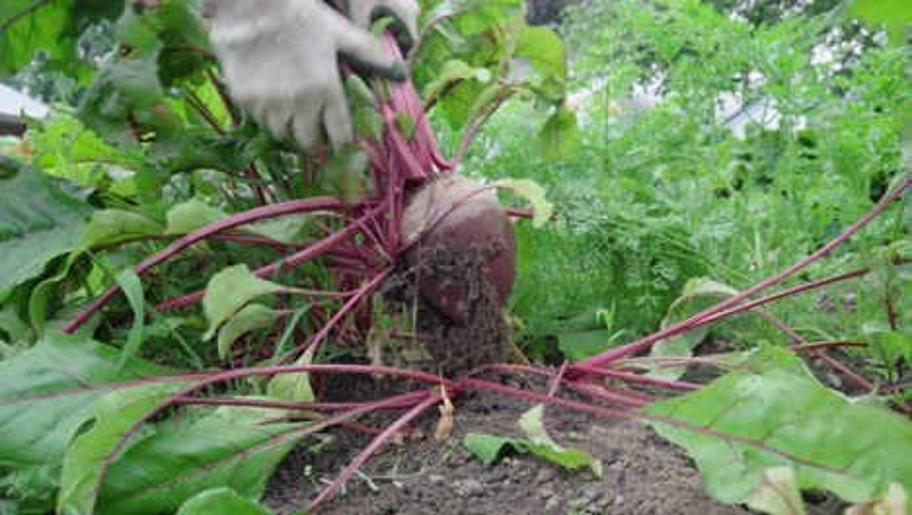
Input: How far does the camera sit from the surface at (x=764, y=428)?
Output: Approx. 84.1 centimetres.
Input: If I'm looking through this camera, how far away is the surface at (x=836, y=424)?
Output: Approx. 82.6 centimetres.
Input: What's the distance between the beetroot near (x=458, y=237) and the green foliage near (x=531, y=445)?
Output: Approx. 23.4 centimetres.
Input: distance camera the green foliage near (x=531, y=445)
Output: Approx. 95.6 centimetres.
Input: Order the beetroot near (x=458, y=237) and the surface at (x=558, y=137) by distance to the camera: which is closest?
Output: The beetroot near (x=458, y=237).
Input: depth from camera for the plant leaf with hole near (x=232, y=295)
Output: Approx. 105.1 centimetres.
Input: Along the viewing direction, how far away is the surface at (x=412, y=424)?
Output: Approx. 106.4 centimetres.
